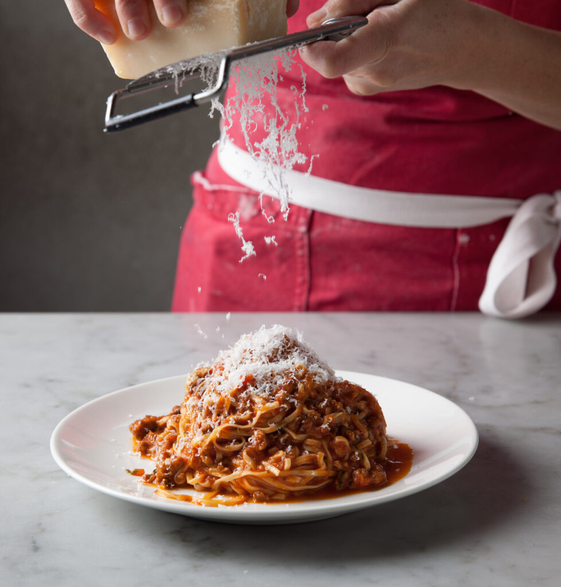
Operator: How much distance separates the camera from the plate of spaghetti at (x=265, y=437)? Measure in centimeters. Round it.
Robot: Approximately 72 cm.
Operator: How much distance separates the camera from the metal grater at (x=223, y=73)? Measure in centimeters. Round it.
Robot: Approximately 63 cm.
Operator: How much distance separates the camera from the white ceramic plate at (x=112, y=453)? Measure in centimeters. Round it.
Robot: Approximately 75 cm.
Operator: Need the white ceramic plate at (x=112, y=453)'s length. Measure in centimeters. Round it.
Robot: Approximately 28 cm.
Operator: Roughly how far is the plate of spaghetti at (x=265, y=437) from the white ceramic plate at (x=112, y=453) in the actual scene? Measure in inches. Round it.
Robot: Approximately 4 in.
